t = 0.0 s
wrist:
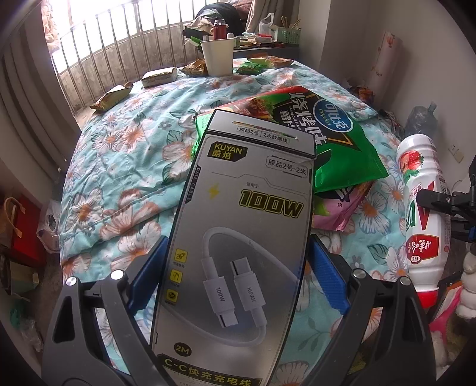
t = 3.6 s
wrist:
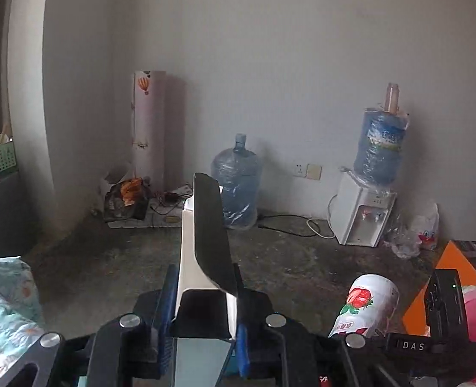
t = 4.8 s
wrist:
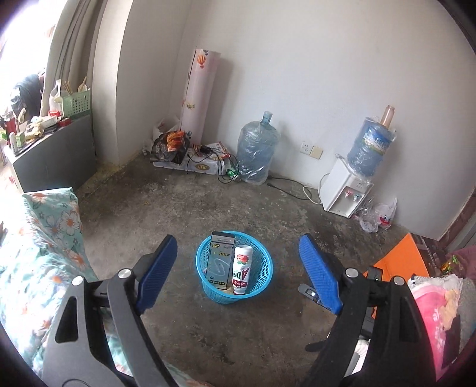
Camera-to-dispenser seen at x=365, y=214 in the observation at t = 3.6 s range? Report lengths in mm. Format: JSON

{"estimate_mm": 1336}

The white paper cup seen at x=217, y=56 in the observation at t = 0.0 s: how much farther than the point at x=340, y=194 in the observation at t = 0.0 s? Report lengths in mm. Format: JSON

{"estimate_mm": 131}

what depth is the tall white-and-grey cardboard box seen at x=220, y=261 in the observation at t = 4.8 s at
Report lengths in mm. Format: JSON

{"estimate_mm": 591}

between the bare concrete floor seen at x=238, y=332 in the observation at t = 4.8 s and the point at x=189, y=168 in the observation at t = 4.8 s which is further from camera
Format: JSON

{"estimate": "point at x=189, y=168 in the observation at t = 4.8 s"}

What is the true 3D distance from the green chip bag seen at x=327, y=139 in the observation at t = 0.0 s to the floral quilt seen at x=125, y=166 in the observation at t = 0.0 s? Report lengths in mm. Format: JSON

{"estimate_mm": 242}

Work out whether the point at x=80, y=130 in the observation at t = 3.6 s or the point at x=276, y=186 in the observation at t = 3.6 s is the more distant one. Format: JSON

{"estimate": "point at x=276, y=186 in the observation at t = 3.6 s"}

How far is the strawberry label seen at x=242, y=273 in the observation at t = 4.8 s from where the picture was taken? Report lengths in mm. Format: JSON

{"estimate_mm": 527}

